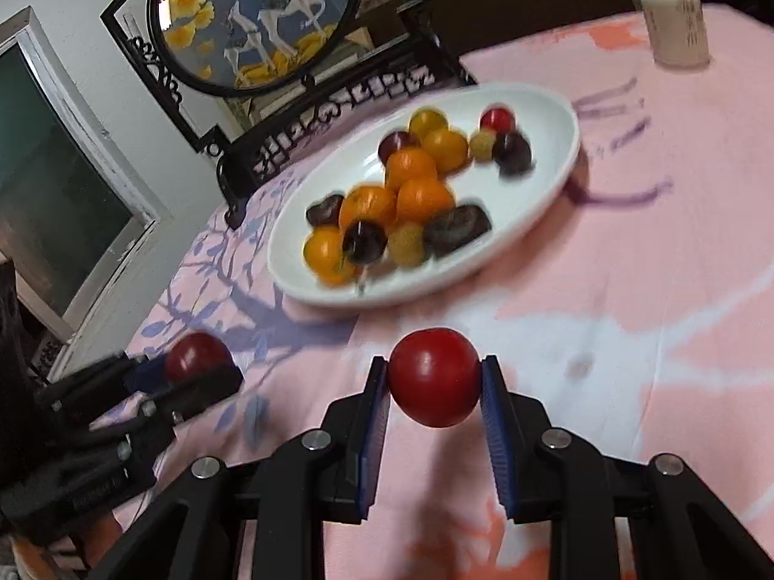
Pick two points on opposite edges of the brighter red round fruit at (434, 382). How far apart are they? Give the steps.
Real span ≈ 3.3 cm
Opposite edges: (434, 327), (434, 428)
Span in pixels = 428 - 327 = 101 px
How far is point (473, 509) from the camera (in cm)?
13.0
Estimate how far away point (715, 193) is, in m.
0.17
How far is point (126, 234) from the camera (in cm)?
104.8
